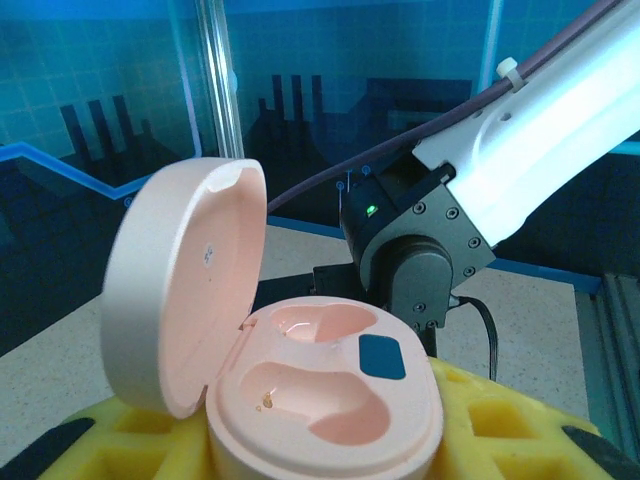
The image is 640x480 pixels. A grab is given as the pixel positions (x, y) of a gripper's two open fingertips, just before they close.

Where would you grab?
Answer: [[444, 319], [522, 343]]

